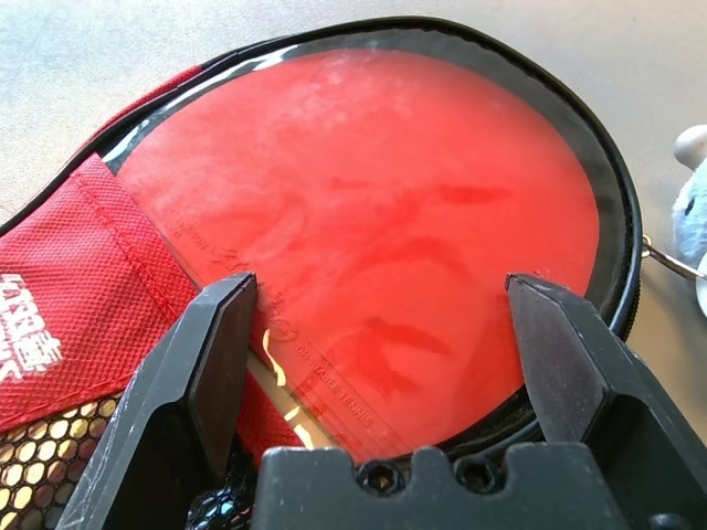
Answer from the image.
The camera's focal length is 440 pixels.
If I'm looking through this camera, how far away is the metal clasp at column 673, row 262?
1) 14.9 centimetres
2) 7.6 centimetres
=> 1
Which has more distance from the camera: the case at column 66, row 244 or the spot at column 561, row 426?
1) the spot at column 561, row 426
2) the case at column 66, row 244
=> 2
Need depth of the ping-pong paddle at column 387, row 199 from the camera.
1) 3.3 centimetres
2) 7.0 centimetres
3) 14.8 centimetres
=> 3
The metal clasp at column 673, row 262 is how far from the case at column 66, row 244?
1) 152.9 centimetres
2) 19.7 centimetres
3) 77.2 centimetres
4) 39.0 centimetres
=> 2
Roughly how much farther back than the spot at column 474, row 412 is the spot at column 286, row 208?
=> 2.8 centimetres
